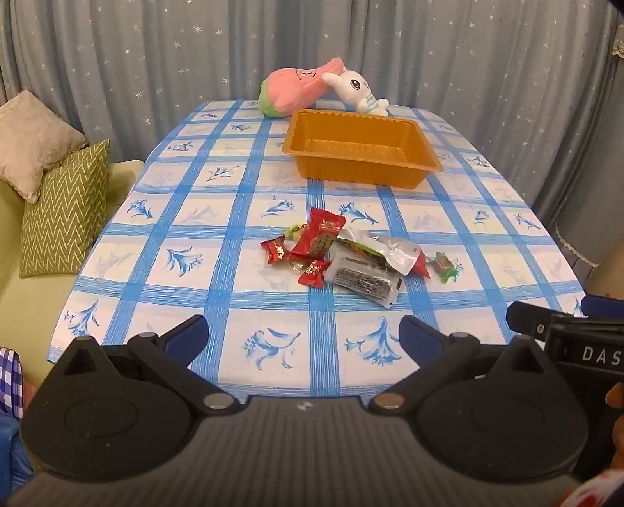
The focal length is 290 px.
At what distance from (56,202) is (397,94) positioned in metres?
1.178

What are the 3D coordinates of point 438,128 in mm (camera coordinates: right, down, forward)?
(398, -350, 747)

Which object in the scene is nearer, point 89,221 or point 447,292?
point 447,292

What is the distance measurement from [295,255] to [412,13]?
924 millimetres

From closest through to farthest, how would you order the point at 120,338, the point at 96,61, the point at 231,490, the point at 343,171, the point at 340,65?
the point at 231,490 < the point at 120,338 < the point at 343,171 < the point at 340,65 < the point at 96,61

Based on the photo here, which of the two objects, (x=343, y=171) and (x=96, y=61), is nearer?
(x=343, y=171)

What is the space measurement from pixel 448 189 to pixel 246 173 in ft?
1.254

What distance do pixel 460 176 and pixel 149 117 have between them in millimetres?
1027

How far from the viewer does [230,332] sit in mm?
287

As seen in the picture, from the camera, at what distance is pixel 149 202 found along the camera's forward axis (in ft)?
1.453

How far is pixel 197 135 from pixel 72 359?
2.209 ft

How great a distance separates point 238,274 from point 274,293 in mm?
52

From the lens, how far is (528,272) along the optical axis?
1.159ft

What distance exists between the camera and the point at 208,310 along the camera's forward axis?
30.5cm

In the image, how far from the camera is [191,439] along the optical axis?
45 mm

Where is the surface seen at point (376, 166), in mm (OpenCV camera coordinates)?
(117, -130, 451)

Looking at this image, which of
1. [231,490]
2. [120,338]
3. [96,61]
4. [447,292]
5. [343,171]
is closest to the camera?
[231,490]

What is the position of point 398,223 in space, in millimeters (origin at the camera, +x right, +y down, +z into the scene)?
(142, -34, 423)

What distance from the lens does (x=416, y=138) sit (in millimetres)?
534

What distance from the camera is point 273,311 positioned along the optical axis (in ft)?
1.014

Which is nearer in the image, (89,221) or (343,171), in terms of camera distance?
(343,171)

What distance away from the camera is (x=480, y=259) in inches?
14.66

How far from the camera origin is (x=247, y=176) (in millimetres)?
504
